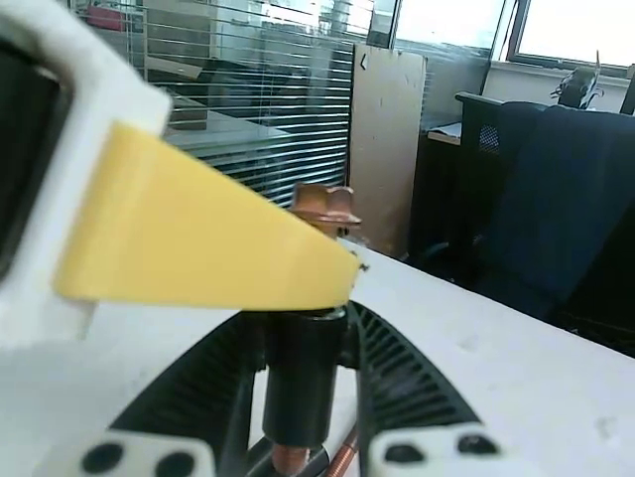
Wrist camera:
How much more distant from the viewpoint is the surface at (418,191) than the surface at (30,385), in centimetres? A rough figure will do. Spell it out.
One hundred twenty-four centimetres
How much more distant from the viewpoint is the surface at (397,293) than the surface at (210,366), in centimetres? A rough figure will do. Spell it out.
Thirty-six centimetres
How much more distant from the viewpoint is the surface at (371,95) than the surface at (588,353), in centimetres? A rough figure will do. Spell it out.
Seventy-four centimetres
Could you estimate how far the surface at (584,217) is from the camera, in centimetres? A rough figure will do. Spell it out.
Forty-five centimetres
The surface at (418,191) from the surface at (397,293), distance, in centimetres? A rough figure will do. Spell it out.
One hundred twelve centimetres
